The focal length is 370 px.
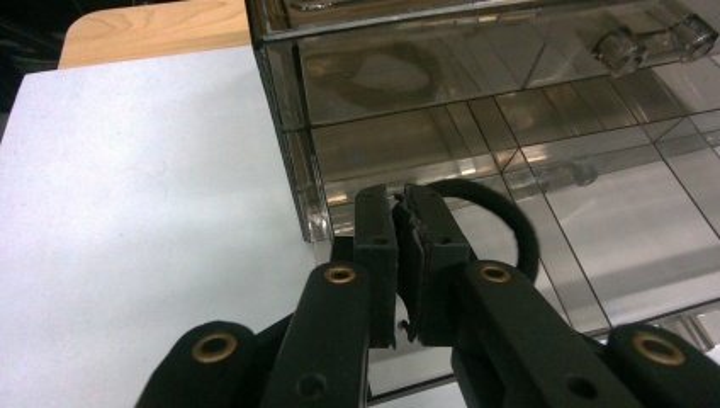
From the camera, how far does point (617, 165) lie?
0.647 feet

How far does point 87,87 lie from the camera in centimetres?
22.2

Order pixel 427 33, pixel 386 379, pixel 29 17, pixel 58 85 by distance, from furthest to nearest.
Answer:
pixel 29 17
pixel 58 85
pixel 386 379
pixel 427 33

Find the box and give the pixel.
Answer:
(474, 102)

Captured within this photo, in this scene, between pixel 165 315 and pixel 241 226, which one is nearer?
pixel 165 315

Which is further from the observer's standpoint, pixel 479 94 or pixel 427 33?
pixel 479 94

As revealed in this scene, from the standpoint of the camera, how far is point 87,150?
0.199 meters

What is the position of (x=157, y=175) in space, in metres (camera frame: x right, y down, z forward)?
(-0.106, -0.015, 0.191)

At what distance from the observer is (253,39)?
0.084 meters

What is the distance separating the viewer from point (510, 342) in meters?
0.054

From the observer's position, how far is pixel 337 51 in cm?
9.2

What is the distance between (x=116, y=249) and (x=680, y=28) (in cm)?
23.3

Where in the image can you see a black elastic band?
(513, 230)

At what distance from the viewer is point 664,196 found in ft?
0.618

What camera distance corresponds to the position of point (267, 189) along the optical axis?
18.8cm

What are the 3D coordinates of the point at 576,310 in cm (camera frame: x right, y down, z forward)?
(9.4, 4.6, 15.8)

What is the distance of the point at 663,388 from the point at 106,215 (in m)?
0.211

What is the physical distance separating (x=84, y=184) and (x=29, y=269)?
0.151 ft

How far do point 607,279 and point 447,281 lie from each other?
0.129 meters
